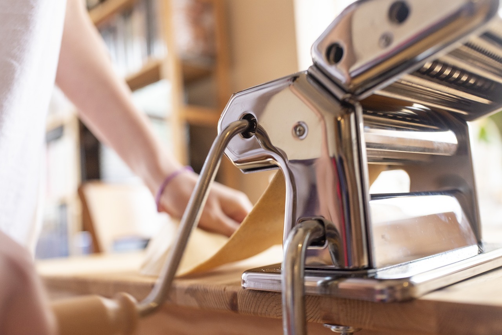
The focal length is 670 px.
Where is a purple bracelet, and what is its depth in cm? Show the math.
Pixel: (168, 182)
Opposite edges: (155, 203), (186, 165)
Size in the image = √((186 - 155)² + (203 - 165)²) = 49 px
Actual size ≈ 6.2 cm
Depth = focal length × actual size / size in the image = 670 × 6.2 / 49 = 84.8 cm
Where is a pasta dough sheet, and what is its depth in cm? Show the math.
Pixel: (239, 241)
Opposite edges: (141, 272), (384, 169)
Size in the image = √((384 - 141)² + (272 - 169)²) = 264 px
Actual size ≈ 27.1 cm
Depth = focal length × actual size / size in the image = 670 × 27.1 / 264 = 68.8 cm
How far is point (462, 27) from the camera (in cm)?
47.8
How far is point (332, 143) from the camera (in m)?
0.543
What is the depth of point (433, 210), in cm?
62.6
